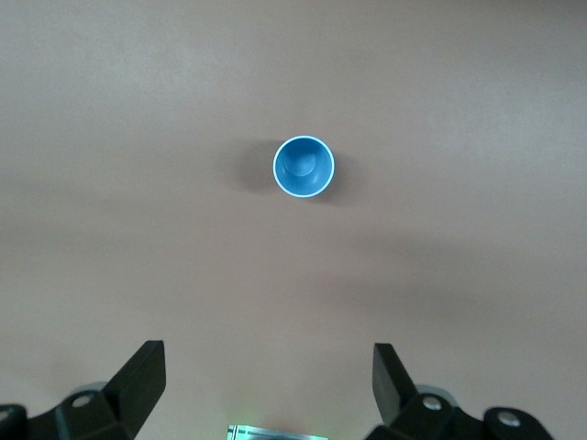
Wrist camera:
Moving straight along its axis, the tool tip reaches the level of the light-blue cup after 41 cm.
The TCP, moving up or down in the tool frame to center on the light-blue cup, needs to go 11 cm up.
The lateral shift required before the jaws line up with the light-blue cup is 3 cm right.
